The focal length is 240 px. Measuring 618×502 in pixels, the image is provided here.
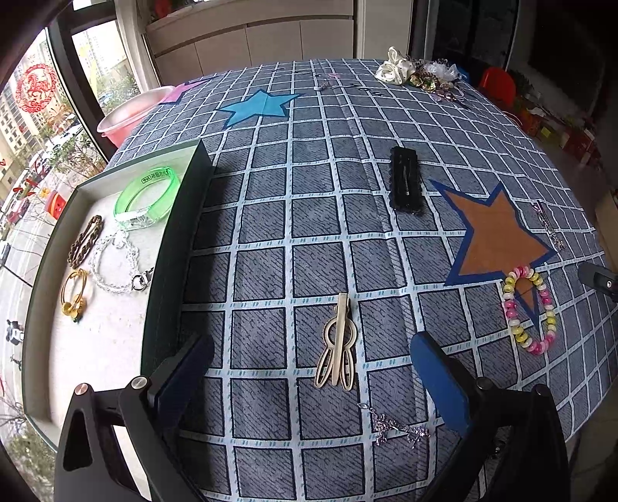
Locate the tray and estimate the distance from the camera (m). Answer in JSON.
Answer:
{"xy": [170, 247], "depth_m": 0.138}

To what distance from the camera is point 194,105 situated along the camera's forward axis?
0.312m

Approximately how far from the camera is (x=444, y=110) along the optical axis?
274 millimetres

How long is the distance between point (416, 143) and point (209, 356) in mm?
271

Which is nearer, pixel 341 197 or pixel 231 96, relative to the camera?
pixel 341 197

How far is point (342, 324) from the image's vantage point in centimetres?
13.1

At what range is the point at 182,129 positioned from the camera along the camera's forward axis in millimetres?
268

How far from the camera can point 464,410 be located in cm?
5.4

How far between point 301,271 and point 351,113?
22.0 cm

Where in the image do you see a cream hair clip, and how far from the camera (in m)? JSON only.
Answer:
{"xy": [337, 344], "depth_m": 0.128}

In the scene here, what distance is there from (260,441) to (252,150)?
248 mm

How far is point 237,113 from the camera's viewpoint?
0.894ft

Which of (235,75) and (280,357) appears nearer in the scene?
(280,357)

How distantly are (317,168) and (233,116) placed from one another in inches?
6.92

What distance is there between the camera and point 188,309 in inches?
5.65

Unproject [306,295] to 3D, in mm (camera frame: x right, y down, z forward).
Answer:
(-3, 19, 146)

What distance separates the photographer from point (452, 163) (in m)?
0.205

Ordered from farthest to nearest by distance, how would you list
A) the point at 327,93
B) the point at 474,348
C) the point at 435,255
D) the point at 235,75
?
the point at 235,75, the point at 327,93, the point at 435,255, the point at 474,348

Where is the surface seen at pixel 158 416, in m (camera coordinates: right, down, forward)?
(-0.049, 0.049, 0.053)
